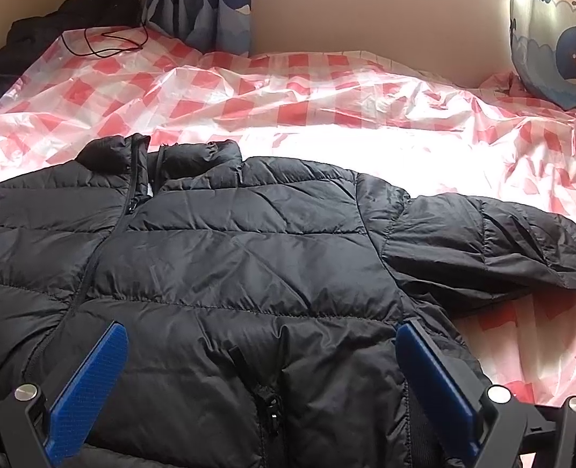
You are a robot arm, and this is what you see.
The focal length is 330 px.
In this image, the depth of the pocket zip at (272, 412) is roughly 17.2 cm.
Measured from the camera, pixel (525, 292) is 27.0 cm away.
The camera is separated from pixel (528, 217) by 31.2 cm.
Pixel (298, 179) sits 38.1 cm from the camera.
